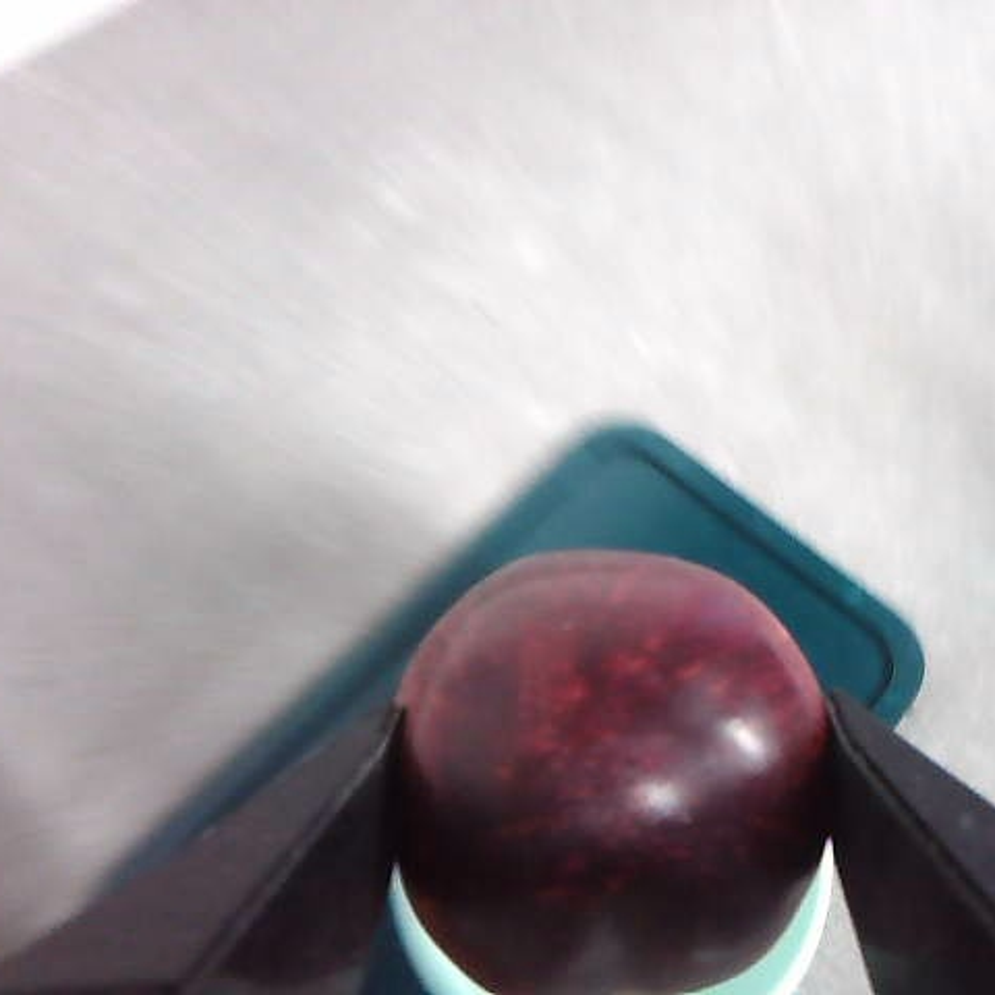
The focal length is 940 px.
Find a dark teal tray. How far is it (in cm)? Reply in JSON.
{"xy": [627, 488], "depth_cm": 38.9}
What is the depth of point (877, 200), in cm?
48.3
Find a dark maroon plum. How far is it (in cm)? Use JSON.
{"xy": [616, 720], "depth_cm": 9.6}
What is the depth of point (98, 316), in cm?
41.2
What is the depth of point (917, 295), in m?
0.46
